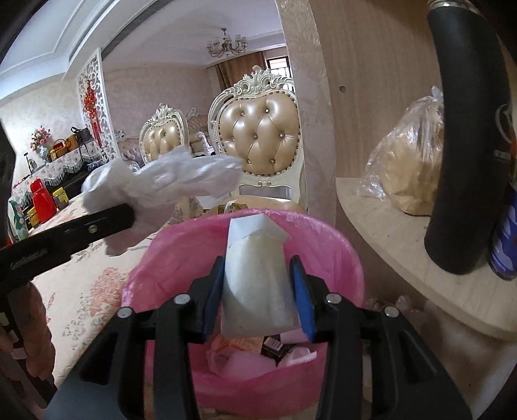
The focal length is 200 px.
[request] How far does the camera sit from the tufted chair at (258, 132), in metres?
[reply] approximately 0.827 m
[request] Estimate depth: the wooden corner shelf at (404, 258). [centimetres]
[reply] approximately 13.0 cm
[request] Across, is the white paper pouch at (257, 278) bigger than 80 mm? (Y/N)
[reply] N
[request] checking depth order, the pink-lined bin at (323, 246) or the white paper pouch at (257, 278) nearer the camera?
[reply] the white paper pouch
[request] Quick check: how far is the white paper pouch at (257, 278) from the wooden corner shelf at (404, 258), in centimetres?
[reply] approximately 12.7 cm
